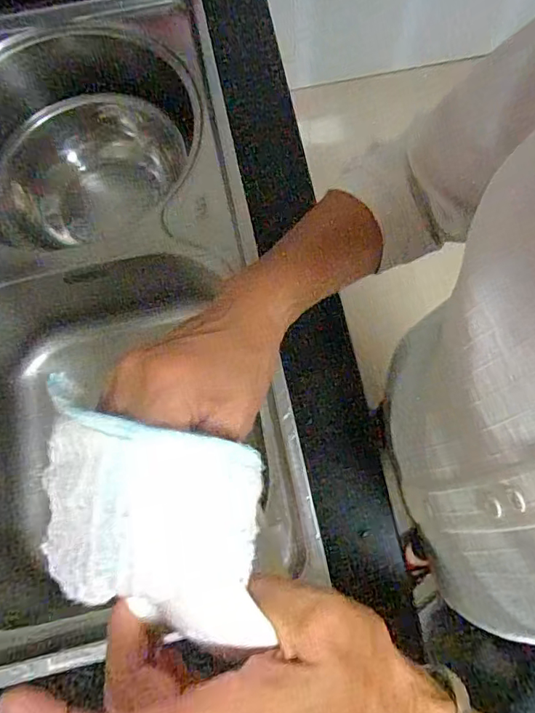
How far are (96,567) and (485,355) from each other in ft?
0.64

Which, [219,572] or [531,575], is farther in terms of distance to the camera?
[531,575]

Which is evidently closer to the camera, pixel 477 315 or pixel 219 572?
pixel 219 572

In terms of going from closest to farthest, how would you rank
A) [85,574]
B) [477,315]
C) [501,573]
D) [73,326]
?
1. [85,574]
2. [477,315]
3. [501,573]
4. [73,326]

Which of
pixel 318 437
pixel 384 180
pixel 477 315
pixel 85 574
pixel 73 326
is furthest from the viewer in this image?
pixel 73 326

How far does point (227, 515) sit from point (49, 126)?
67.6 cm

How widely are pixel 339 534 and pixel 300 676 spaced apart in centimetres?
27.6

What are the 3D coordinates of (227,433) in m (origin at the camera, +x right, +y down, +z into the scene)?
(-0.017, 0.033, 0.233)

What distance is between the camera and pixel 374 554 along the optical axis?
1.494 feet

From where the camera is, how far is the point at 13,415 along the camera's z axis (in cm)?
65.9

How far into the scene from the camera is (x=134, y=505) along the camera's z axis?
19.7 centimetres

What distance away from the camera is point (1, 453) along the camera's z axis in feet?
2.13

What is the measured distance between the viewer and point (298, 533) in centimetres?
46.9

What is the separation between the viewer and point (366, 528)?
1.523 ft

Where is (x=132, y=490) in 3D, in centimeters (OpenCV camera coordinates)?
(-4.9, 4.7, 19.7)

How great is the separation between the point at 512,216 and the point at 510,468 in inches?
4.87

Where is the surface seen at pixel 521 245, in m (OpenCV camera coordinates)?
(0.117, -0.052, 0.215)

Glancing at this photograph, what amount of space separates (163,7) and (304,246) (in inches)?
20.34

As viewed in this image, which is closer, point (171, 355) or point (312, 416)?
point (171, 355)

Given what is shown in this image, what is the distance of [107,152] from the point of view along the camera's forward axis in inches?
28.13

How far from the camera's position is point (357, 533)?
463mm

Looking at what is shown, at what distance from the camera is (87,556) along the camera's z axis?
8.29 inches

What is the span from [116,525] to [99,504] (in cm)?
1.0
